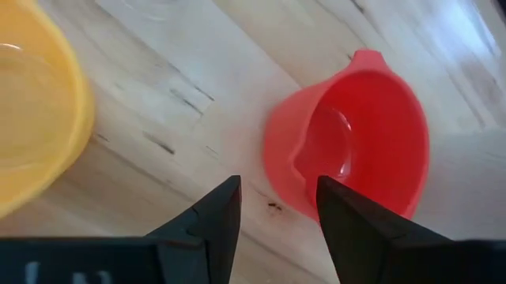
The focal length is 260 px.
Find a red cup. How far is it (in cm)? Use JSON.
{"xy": [346, 131], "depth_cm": 17.5}
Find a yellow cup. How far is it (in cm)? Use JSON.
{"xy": [46, 99], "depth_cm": 11.3}
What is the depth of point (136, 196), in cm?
13.0
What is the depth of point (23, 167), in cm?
11.0
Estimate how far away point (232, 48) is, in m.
0.149
